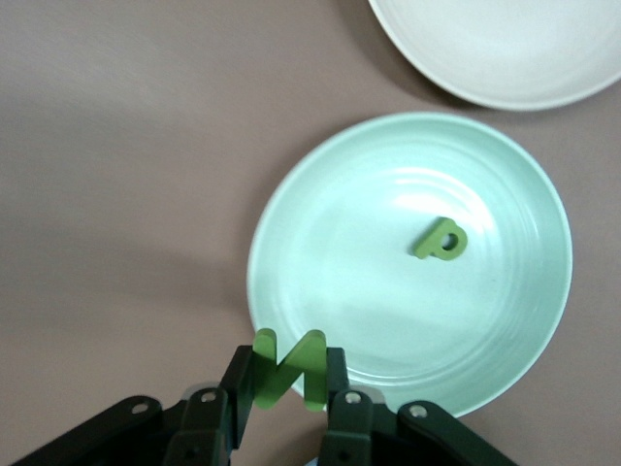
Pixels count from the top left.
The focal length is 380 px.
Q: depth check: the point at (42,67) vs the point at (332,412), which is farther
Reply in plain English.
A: It would be the point at (42,67).
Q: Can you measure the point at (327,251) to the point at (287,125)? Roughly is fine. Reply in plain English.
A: Around 82 mm, point to point.
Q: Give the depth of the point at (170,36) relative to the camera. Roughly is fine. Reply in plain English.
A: 214 mm.
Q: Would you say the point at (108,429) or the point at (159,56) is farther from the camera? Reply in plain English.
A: The point at (159,56).
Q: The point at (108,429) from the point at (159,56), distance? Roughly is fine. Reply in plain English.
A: About 198 mm apart.
